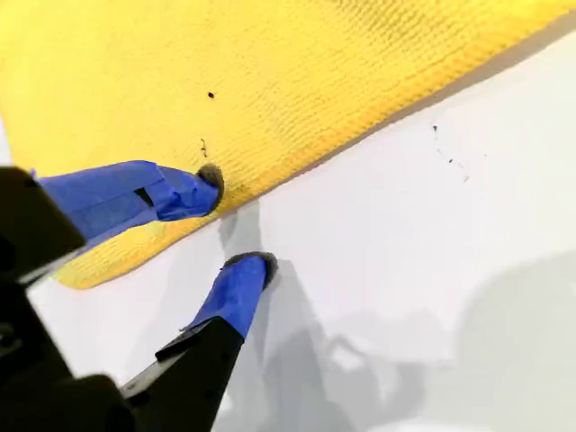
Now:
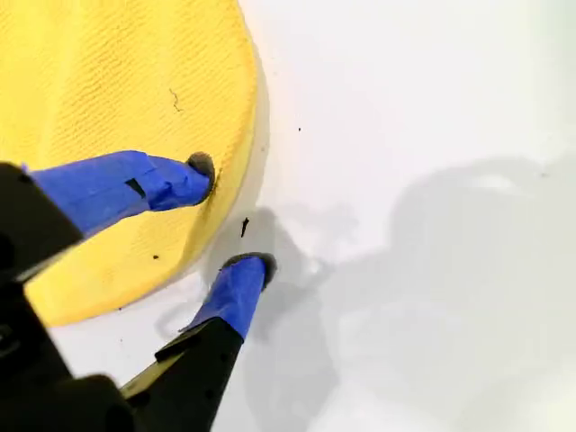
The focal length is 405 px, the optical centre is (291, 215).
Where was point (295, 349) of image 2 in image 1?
out of view
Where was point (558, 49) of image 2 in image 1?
out of view
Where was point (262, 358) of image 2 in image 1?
out of view
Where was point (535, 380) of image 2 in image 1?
out of view
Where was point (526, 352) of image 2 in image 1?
out of view
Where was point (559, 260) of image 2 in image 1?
out of view
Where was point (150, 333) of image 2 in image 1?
[543, 132]
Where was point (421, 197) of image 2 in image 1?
out of view
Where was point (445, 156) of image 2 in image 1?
out of view
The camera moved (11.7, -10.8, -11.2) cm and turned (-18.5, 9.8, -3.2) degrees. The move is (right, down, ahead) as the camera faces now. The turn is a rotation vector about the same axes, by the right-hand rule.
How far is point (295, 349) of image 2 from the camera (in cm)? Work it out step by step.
Same point in image 1: out of view, so can't triangulate
Estimated depth ~ 18.2 cm
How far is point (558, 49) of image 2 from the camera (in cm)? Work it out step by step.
Same point in image 1: out of view, so can't triangulate
Estimated depth ~ 13.4 cm
